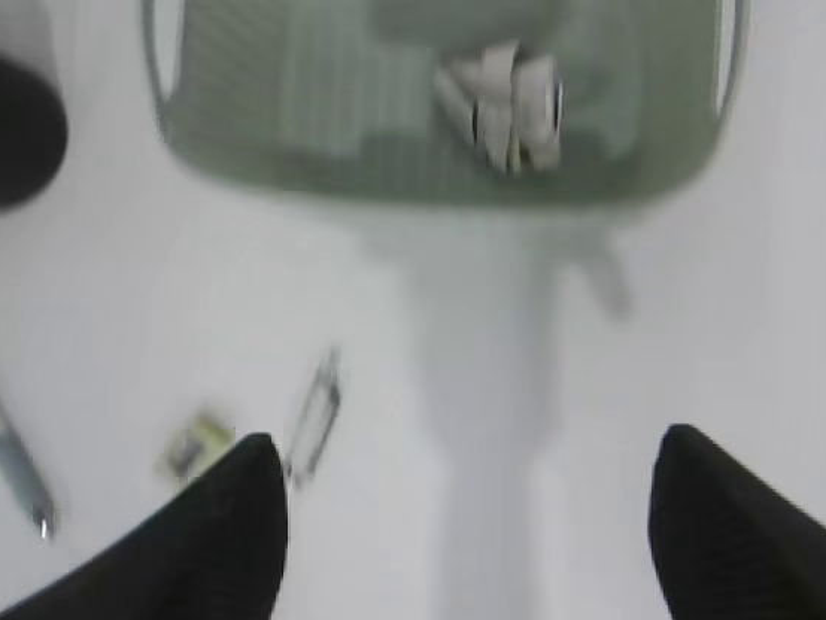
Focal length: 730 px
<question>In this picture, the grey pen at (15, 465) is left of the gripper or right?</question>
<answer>Left</answer>
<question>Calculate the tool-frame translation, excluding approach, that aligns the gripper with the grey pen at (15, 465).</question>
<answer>Left by 20.9 centimeters / down by 12.7 centimeters</answer>
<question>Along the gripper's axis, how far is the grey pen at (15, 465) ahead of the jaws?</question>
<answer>19.3 centimeters</answer>
